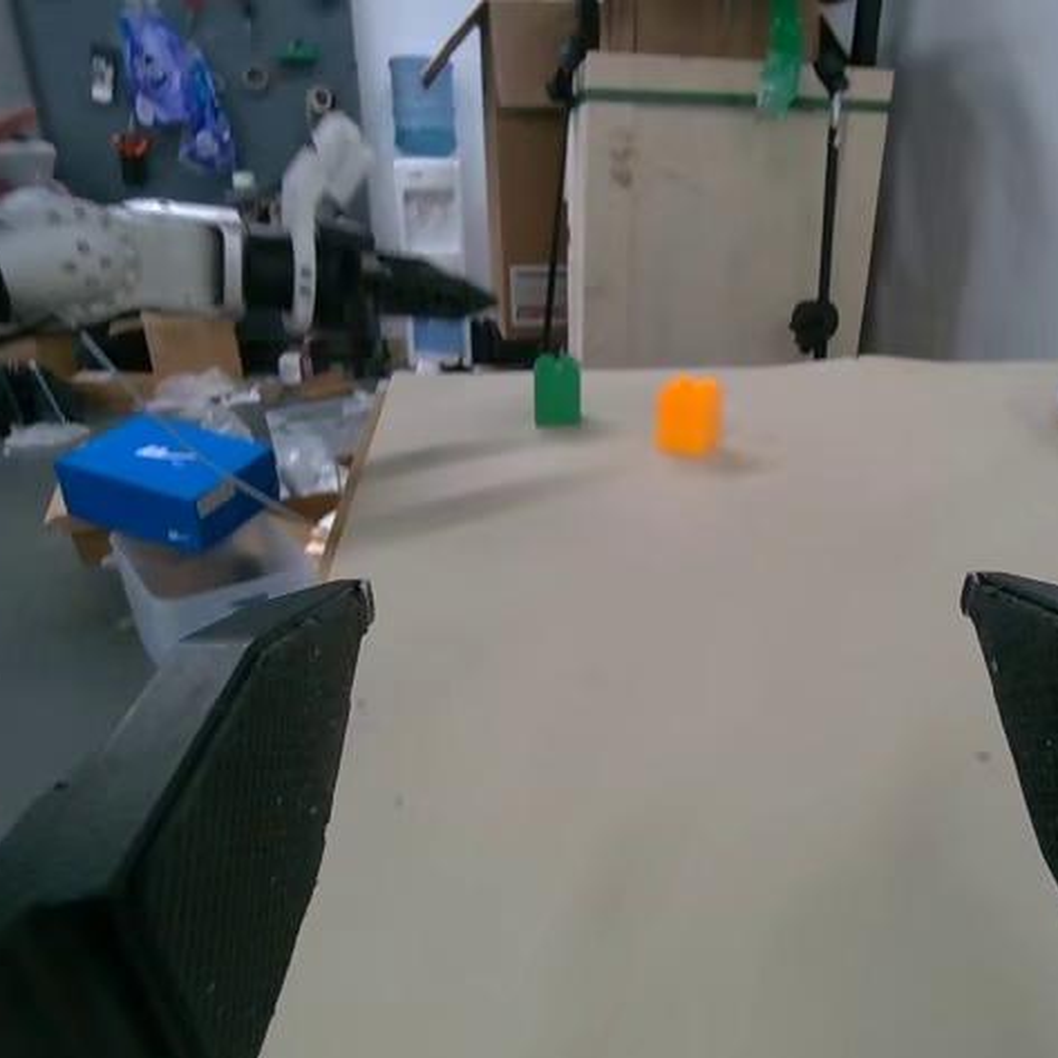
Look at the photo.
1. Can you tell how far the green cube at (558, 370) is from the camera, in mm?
565 mm
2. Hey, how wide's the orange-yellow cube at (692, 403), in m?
0.042 m
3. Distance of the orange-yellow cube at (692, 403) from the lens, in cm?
53.6 cm
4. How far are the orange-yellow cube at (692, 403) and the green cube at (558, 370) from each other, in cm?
9.3 cm
